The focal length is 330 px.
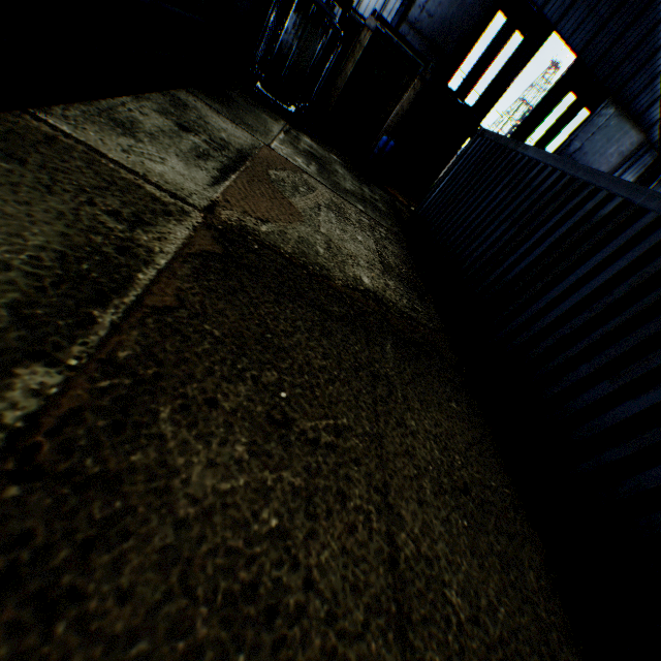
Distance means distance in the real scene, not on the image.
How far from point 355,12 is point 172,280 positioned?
1526cm

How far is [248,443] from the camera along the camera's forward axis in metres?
2.14

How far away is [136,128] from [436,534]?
5.59 metres

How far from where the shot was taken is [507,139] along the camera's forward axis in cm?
729

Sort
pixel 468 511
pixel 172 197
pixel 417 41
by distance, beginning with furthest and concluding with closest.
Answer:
pixel 417 41
pixel 172 197
pixel 468 511

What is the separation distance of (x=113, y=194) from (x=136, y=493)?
275cm

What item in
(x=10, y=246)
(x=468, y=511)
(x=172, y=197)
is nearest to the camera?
(x=10, y=246)

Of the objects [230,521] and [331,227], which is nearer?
[230,521]

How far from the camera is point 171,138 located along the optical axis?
184 inches

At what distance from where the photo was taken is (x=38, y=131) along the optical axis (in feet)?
10.2

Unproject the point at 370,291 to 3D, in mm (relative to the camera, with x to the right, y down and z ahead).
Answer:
(596, -581, 4957)

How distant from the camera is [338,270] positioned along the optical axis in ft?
15.9

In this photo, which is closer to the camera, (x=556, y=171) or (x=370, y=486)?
(x=370, y=486)

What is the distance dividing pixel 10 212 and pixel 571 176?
22.4 feet

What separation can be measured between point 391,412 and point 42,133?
13.9ft

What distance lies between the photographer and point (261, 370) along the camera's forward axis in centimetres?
264

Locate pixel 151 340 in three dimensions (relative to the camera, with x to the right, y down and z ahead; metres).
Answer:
(-1.22, 0.07, 2.25)

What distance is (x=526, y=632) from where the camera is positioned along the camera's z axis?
2.36 metres

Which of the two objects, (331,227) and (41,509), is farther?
(331,227)

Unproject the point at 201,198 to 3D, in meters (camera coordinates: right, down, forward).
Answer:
(-1.55, -1.59, 3.98)

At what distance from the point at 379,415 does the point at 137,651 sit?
2218 millimetres

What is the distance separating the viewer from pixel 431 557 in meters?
2.34

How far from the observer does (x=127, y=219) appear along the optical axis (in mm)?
2959
